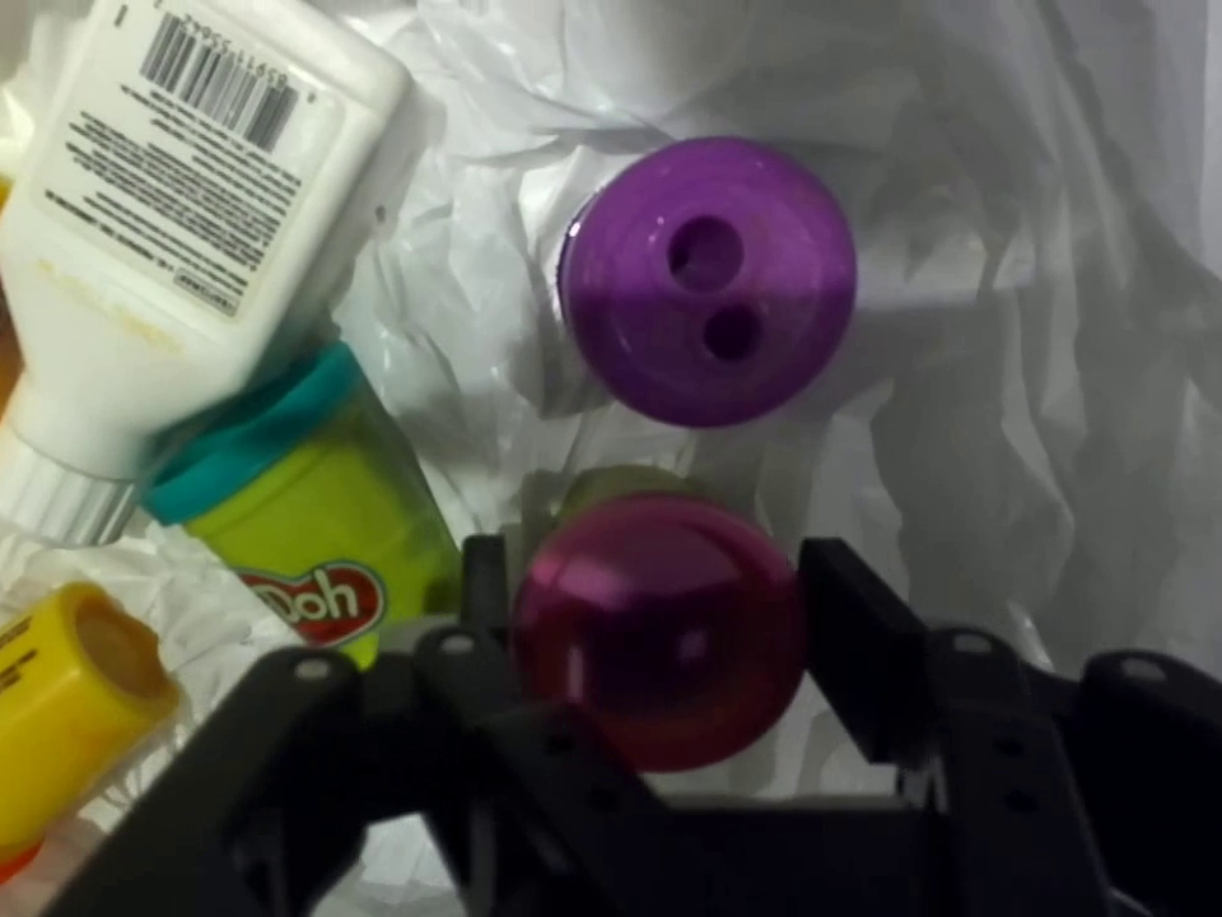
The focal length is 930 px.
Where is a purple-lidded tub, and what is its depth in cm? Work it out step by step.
Pixel: (710, 243)
Endpoints: (598, 378), (823, 185)
Apparent span = sqrt((823 - 598)**2 + (378 - 185)**2) = 296 px
Real span ~ 4.5 cm
Depth = focal length * real span / apparent span = 930 * 4.5 / 296 = 14.1 cm
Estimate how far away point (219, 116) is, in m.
0.163
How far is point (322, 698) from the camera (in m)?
0.110
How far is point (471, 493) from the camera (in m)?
0.196
